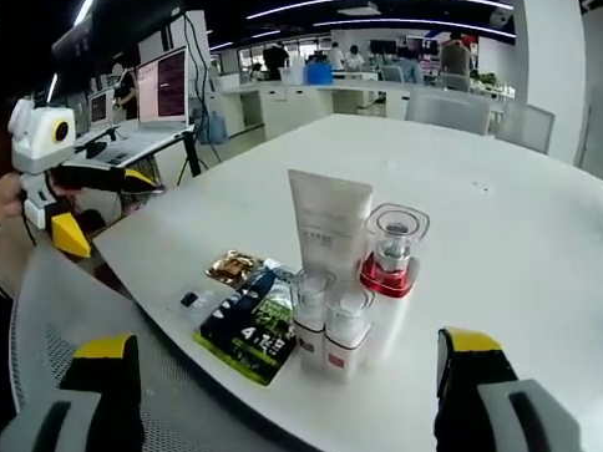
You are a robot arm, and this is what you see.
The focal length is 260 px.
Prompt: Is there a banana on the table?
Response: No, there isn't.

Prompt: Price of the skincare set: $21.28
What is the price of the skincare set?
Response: $21.28

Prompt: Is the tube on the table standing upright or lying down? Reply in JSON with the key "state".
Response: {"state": "upright"}

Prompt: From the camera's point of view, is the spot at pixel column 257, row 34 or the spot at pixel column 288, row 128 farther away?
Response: the spot at pixel column 257, row 34

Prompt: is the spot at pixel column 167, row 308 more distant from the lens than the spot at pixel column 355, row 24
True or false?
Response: false

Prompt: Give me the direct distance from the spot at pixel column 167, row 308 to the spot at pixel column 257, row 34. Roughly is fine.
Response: 255 inches

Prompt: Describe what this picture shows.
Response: Cosmetic containers and some small packets sit near the edge of a large white table in an office, with gripper fingers at the bottom of the view and people in the background.

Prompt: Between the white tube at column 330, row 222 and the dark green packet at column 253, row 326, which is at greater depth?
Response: the dark green packet

